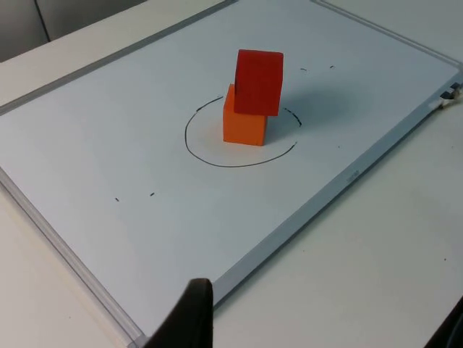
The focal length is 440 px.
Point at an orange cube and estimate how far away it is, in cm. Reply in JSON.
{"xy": [243, 126], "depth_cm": 51.2}
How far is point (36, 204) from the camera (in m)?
0.48
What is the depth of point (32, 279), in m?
0.42
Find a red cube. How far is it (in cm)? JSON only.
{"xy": [258, 80], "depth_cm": 46.7}
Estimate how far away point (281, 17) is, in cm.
73.5
